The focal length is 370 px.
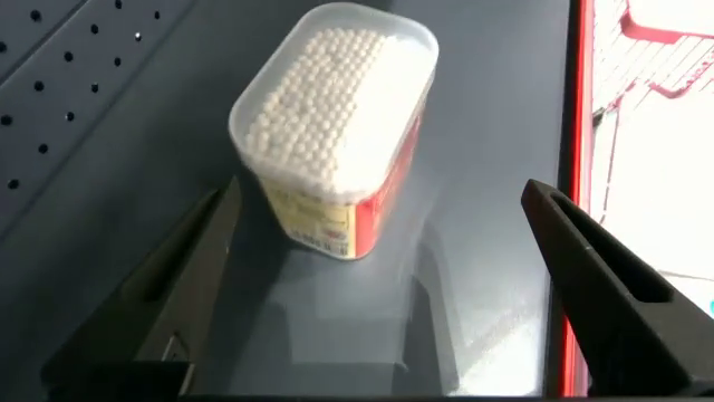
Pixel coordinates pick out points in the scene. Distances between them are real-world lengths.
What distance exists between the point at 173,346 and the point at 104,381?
17 millimetres

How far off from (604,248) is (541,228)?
0.068 feet

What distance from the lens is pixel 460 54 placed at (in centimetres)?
26.1

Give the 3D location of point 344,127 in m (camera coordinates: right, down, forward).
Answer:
(-0.004, -0.029, 0.132)

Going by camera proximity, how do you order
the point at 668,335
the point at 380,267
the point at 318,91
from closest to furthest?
1. the point at 668,335
2. the point at 318,91
3. the point at 380,267

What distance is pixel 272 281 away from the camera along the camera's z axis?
7.65 inches

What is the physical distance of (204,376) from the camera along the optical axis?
176 millimetres

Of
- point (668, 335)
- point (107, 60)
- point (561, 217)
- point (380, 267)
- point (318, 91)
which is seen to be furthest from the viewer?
point (107, 60)

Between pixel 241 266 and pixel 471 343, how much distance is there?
0.408 feet

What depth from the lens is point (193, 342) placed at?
0.089 meters

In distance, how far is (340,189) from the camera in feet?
0.415

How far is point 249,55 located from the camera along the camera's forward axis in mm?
268

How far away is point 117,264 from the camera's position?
21.0 cm

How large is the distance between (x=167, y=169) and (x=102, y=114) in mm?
73

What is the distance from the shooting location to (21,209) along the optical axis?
227 millimetres

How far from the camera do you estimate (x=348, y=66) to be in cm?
14.2

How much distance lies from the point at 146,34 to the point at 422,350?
11.48 inches

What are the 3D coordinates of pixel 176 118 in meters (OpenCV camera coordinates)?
(-0.123, -0.061, 0.252)

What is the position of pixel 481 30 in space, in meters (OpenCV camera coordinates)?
(0.094, -0.132, 0.272)

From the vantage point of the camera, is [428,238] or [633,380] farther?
[428,238]

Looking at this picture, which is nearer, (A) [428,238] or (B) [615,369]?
(B) [615,369]

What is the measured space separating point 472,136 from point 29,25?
0.271 metres

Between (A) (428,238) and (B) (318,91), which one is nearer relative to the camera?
(B) (318,91)
